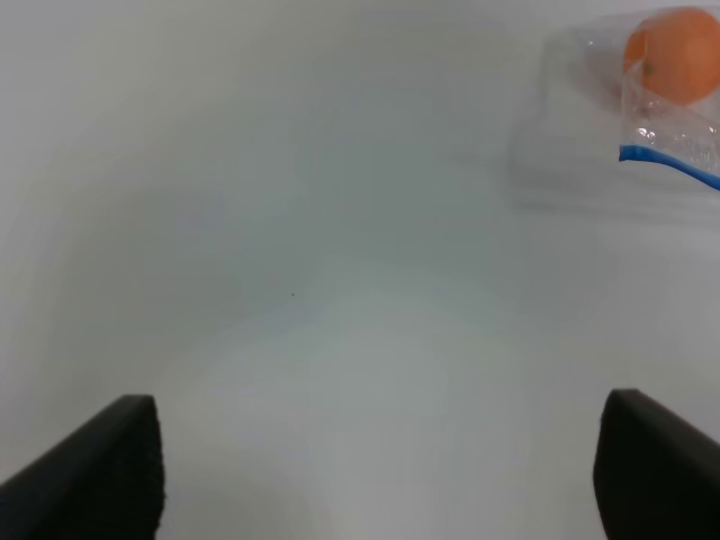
### The blue strip at pixel (631, 152) moves left: farther from gripper? Return a boolean.
false

### Is it true that advancing the gripper 10 in would make its fingertips undershoot the blue strip at pixel (631, 152)? Return a boolean.
true

### What should the robot do to move the blue strip at pixel (631, 152) to where the orange at pixel (676, 44) is? Give the distances along the camera's left/right, up/down and forward/back. (Unit: inches)
0.8 in to the right, then 2.6 in up, then 0.8 in back

